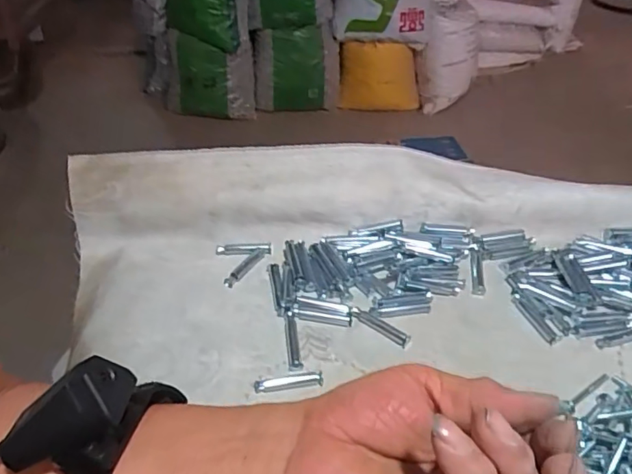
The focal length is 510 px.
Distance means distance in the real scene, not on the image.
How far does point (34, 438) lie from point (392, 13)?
5.904 feet

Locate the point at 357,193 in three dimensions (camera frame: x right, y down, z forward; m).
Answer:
(0.042, -0.045, 0.528)

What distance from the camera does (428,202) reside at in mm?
532

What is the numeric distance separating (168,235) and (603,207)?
1.528 feet

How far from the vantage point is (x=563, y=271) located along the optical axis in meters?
0.517

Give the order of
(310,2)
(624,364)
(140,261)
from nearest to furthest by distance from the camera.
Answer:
(624,364) → (140,261) → (310,2)

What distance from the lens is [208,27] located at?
1690 millimetres

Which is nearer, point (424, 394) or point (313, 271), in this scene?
point (424, 394)

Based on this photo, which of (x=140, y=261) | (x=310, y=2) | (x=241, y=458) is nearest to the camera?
(x=241, y=458)

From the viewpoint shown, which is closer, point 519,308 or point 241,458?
point 241,458

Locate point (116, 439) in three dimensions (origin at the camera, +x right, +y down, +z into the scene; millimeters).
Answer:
(-103, 104, 262)

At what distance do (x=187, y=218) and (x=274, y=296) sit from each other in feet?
0.415

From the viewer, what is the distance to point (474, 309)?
499 mm

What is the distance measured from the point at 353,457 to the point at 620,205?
466mm

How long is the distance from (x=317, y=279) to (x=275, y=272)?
4.1cm

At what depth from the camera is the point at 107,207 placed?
52.1 cm

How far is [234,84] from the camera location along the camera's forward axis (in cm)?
195.9

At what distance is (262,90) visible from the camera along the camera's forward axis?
1985 mm

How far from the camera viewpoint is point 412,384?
262mm

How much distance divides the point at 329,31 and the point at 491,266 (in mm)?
1539

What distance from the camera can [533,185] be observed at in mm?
547

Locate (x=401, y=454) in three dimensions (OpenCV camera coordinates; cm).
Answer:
(4.1, 10.5, 24.9)
